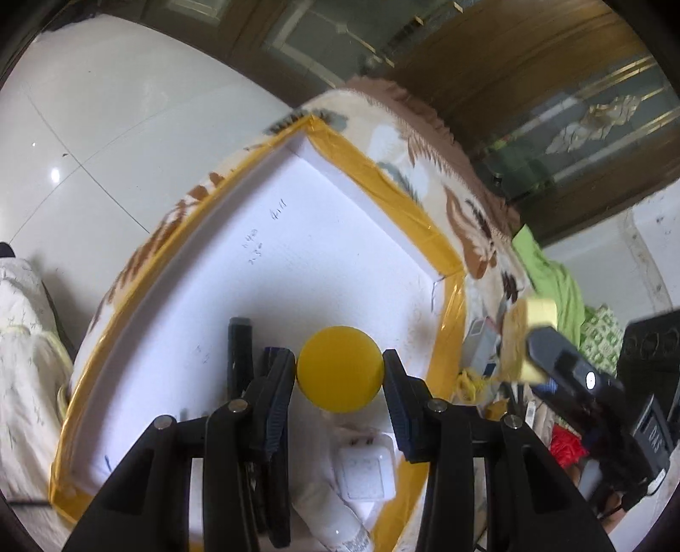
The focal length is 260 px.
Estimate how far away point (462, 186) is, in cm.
43.7
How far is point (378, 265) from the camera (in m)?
0.24
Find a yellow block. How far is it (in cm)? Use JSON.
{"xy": [341, 367], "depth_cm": 11.5}
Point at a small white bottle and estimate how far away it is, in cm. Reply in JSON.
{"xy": [319, 508], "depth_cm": 14.1}
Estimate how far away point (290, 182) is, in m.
0.20
